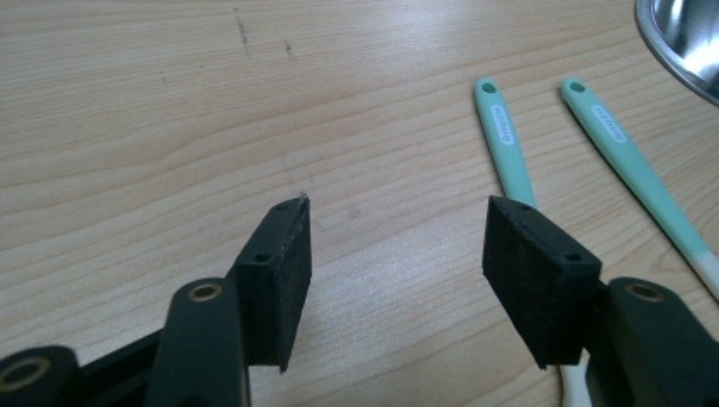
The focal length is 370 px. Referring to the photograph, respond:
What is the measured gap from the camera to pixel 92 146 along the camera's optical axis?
6.09 inches

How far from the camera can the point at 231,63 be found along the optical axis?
0.602 ft

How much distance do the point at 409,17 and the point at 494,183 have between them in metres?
0.115

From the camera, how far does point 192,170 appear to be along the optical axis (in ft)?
0.507

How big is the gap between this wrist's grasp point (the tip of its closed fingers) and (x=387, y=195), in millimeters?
47

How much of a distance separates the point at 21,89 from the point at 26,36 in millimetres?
34

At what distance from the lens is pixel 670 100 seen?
8.08 inches

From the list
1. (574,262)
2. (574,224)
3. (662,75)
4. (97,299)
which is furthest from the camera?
(662,75)

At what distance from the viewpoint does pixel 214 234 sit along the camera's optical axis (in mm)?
143

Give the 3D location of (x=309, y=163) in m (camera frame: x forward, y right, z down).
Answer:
(0.162, -0.021, -0.017)

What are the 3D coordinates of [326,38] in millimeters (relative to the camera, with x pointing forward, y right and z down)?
(199, -17, -89)

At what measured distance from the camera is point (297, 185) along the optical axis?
0.514 feet

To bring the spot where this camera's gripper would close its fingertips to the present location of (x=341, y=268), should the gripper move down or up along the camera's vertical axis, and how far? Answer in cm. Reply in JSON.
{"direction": "down", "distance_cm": 1.9}

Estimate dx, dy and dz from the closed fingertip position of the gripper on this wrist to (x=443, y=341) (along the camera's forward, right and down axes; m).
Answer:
(0.021, 0.020, 0.044)

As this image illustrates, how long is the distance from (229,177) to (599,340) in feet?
0.449

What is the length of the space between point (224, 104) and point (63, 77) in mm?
75

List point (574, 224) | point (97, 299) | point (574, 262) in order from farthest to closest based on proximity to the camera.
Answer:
point (574, 224), point (97, 299), point (574, 262)

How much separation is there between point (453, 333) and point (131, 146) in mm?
153

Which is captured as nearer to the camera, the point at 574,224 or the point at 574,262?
the point at 574,262

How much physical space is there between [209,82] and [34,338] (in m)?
0.123

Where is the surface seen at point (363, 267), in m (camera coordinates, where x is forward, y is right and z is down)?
(0.143, 0.002, 0.025)

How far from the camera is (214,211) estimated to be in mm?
147

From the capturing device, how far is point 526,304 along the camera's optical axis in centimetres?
8.1

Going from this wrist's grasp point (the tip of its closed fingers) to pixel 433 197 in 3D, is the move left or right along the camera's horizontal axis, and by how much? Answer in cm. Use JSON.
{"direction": "right", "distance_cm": 2.2}

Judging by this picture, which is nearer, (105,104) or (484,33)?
(105,104)

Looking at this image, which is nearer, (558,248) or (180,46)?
(558,248)

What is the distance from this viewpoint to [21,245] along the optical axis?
5.27 inches
